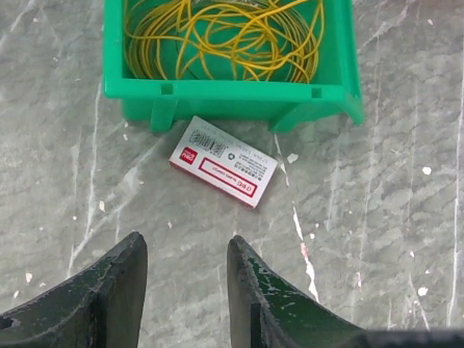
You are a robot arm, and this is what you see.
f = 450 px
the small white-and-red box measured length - 0.07 m
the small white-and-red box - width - 0.04 m
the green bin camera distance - 0.28 m
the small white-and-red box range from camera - 0.32 m
